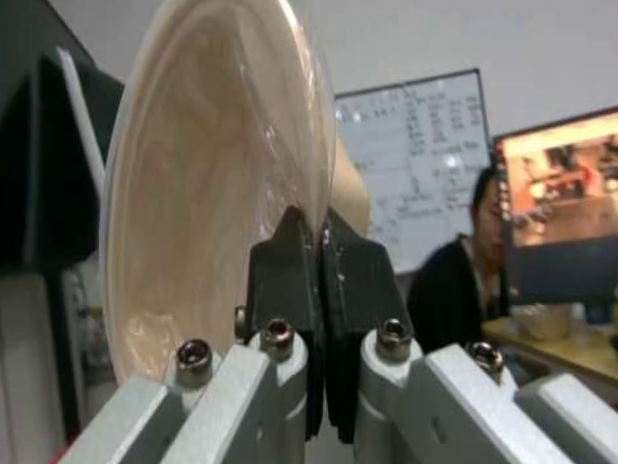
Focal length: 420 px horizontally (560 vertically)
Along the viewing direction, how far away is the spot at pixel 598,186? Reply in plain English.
The distance between the lens and the spot at pixel 598,186 is 1113 millimeters.
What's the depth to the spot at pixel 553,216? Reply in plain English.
Along the camera's viewing axis, the spot at pixel 553,216 is 1156 millimeters out.
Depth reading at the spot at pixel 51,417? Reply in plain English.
The distance from the camera to the spot at pixel 51,417 is 1117 millimeters.
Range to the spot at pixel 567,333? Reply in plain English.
From the viewpoint of this photo, the spot at pixel 567,333 is 1235 millimeters away.
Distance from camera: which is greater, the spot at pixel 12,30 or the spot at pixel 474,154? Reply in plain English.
Comparing the spot at pixel 474,154 and the spot at pixel 12,30, the more distant object is the spot at pixel 474,154.
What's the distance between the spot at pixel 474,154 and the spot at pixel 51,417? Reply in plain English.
The spot at pixel 474,154 and the spot at pixel 51,417 sit about 2402 millimeters from each other.
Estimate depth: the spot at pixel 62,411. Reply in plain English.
Relative to the camera, the spot at pixel 62,411 sits at a depth of 1169 millimeters.
